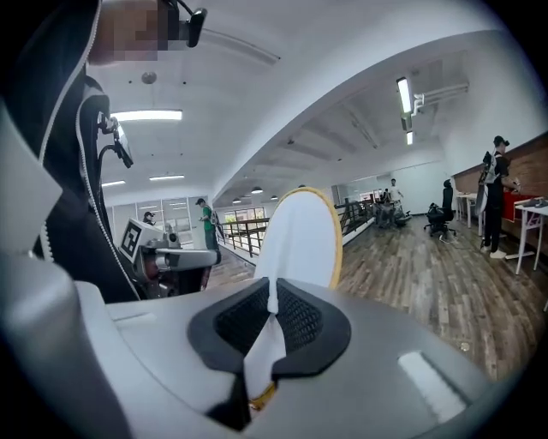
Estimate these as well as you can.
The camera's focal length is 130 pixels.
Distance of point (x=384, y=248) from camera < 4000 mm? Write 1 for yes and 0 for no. 1
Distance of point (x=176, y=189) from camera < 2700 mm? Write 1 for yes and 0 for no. 0
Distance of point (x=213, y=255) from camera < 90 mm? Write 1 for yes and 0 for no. 0
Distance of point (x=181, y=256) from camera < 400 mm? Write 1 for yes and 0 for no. 1
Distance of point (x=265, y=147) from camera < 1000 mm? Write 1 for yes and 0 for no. 0
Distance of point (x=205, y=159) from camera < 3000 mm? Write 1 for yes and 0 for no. 0
